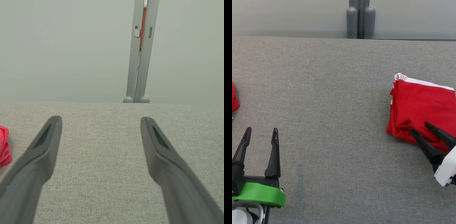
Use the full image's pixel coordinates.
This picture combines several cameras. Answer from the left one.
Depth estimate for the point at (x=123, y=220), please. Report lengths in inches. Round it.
Its depth is about 8 in.
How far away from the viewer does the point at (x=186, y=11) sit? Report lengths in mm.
Depth: 673 mm.
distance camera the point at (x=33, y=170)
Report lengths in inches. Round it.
It's 3 in away.
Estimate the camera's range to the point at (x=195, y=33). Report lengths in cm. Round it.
71 cm.
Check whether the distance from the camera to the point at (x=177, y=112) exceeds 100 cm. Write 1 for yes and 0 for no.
0
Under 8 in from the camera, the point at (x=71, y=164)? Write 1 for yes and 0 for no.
0
